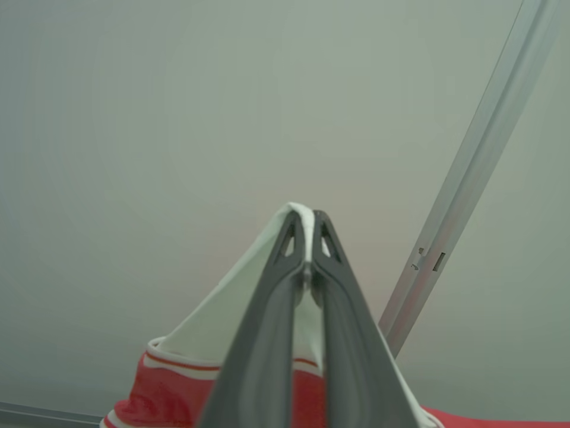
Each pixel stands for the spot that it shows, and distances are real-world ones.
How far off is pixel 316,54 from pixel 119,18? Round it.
around 22 centimeters
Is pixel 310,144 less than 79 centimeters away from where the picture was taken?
yes
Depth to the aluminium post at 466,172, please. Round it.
around 41 centimeters
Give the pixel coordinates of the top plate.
I can't spot any top plate.
